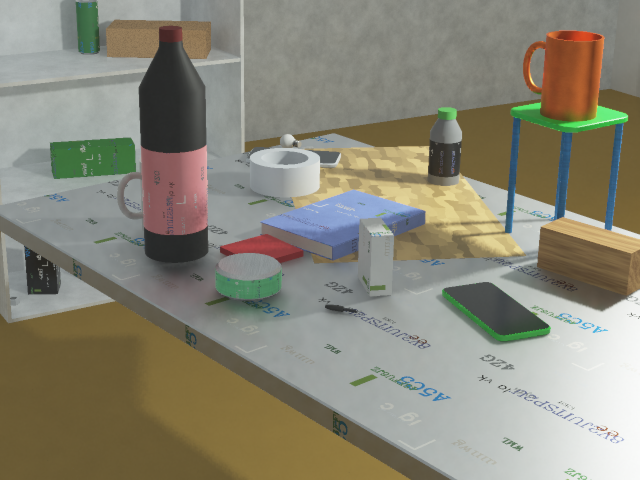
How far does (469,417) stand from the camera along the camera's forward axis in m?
1.226

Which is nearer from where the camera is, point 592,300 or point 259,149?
point 592,300

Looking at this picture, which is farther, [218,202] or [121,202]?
[218,202]

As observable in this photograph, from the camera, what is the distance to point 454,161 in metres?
1.931

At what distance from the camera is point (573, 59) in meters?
1.592

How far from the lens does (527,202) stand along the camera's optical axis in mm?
1872

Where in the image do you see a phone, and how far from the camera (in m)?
(496, 311), 1.457 m

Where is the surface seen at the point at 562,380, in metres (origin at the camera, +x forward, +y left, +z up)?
(1.307, -0.267, -0.155)

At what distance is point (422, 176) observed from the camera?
198.8cm

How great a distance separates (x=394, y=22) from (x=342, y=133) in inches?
18.57

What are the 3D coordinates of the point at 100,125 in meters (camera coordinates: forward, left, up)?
(3.112, 0.575, 0.300)

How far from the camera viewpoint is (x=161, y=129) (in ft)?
5.069

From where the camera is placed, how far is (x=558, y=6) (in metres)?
4.901

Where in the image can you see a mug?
(568, 74)

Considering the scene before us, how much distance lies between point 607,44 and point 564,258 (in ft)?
12.295

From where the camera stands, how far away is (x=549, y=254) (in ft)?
5.244

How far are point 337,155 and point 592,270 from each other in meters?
0.633

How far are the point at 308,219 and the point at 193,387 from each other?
938mm

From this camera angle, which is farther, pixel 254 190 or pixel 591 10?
pixel 591 10
